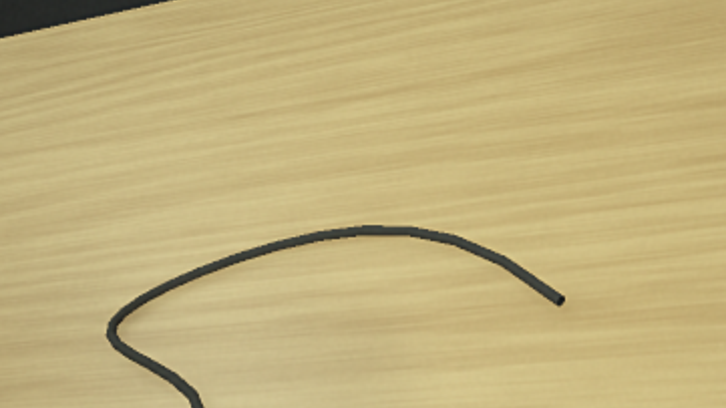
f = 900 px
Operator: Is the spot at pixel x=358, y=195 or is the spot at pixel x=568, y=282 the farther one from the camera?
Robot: spot at pixel x=358, y=195
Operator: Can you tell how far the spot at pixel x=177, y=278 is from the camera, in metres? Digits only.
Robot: 0.313
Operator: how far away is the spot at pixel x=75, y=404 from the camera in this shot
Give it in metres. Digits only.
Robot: 0.291
